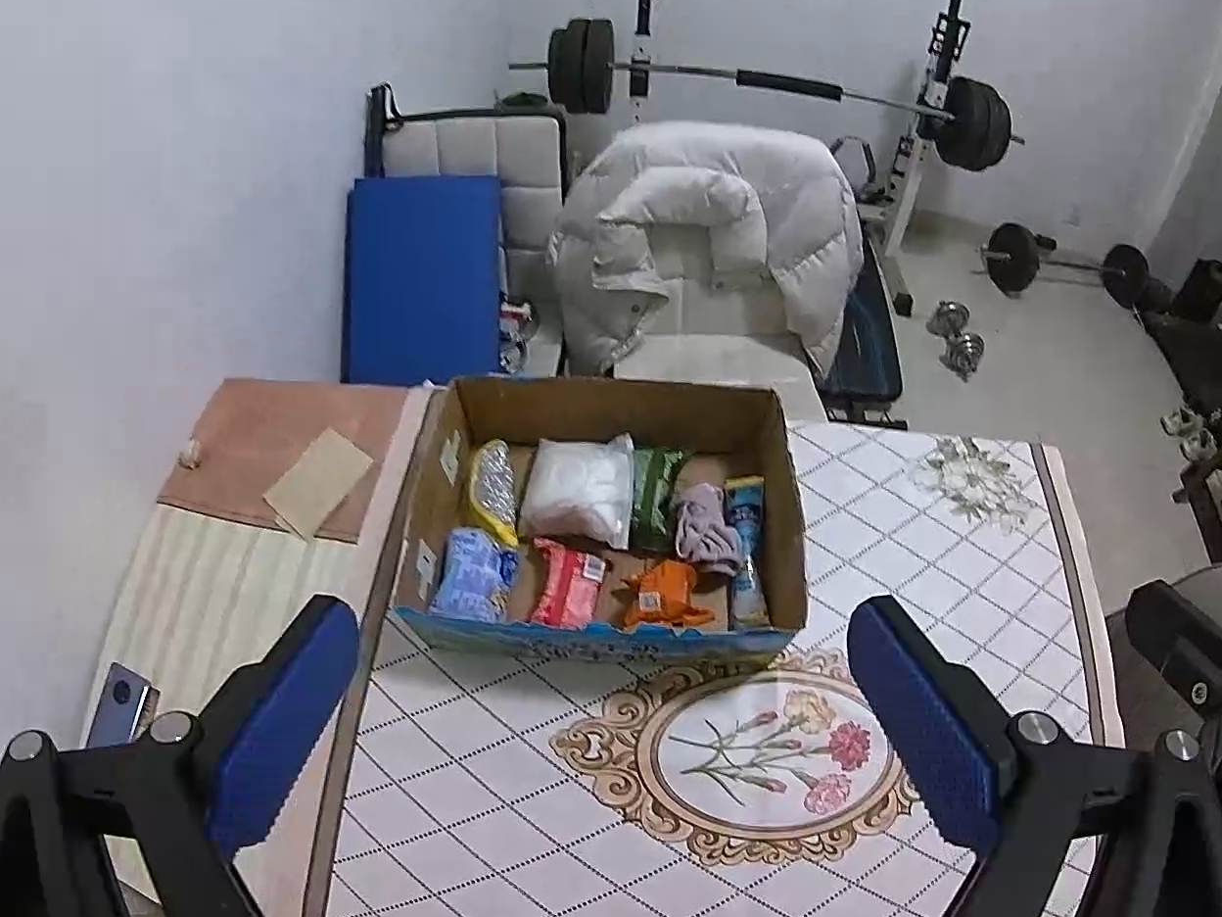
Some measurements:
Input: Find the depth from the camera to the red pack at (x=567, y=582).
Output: approx. 53.3cm
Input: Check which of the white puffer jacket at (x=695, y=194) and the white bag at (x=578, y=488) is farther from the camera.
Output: the white puffer jacket
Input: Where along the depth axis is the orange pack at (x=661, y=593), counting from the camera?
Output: approx. 49.8cm
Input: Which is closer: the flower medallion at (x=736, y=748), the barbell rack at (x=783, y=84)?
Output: the flower medallion
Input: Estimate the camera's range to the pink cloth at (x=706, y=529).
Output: approx. 54.5cm
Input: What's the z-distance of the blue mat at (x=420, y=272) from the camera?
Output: approx. 105.8cm
